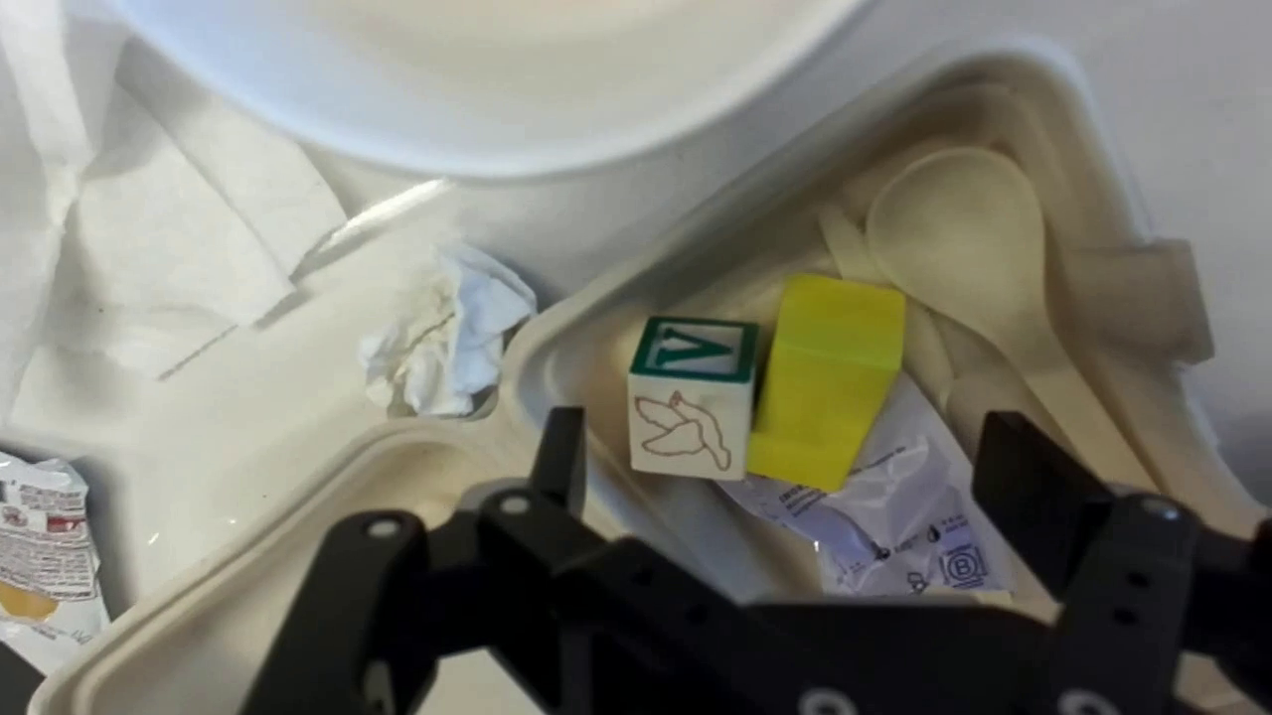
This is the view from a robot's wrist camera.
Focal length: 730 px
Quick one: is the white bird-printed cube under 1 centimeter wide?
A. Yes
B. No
B
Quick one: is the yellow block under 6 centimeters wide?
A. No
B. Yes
B
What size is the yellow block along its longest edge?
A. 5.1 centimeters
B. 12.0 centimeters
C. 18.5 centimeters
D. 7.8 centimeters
A
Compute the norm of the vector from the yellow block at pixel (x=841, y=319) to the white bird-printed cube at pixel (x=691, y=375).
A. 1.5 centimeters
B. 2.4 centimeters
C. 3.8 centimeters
C
